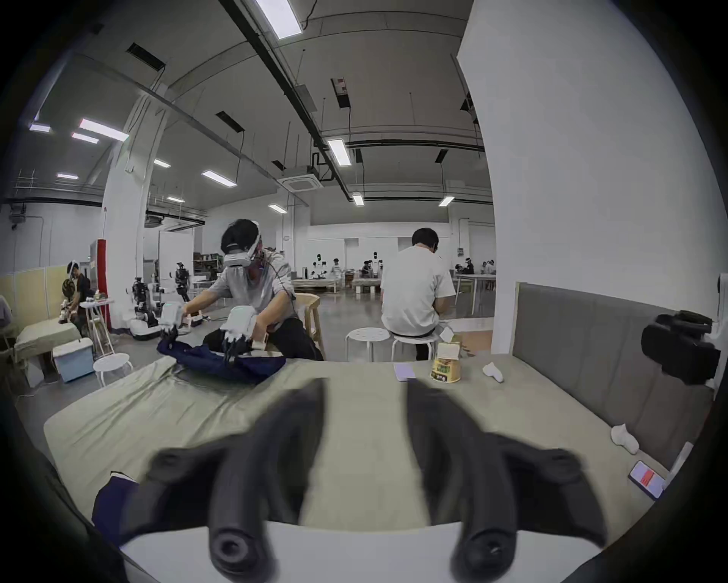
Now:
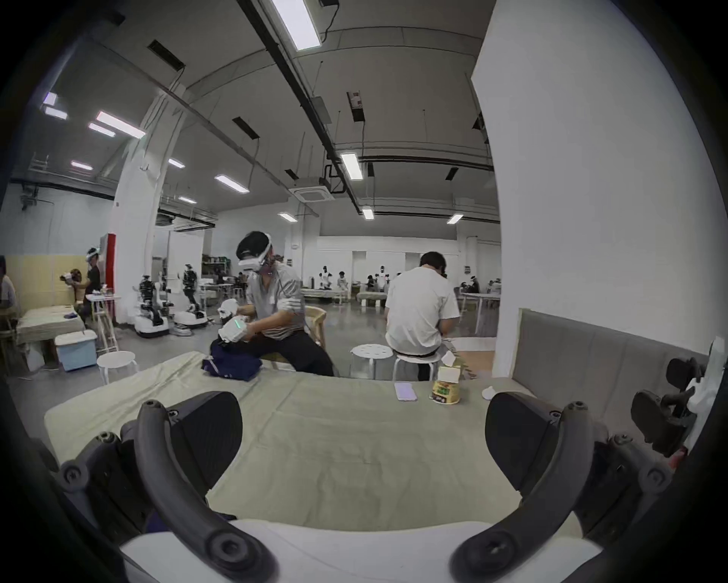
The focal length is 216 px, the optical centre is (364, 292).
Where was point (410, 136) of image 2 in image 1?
[397, 119]
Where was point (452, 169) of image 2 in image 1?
[441, 151]
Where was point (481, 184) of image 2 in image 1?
[471, 165]
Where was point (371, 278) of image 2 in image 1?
[365, 264]
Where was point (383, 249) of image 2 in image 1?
[376, 235]
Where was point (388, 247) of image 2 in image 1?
[380, 232]
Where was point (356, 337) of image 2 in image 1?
[352, 323]
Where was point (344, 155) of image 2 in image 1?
[331, 141]
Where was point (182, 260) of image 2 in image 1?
[173, 259]
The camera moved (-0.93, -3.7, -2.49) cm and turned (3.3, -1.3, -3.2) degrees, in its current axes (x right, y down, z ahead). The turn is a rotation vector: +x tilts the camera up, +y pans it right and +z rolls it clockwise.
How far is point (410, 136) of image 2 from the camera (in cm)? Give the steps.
Match in image 1: (397, 119)
Lens distortion: too large to triangulate
Depth ≈ 527.1 cm
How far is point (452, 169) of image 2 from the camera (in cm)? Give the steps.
Match in image 1: (441, 151)
Lens distortion: too large to triangulate
Depth ≈ 692.6 cm
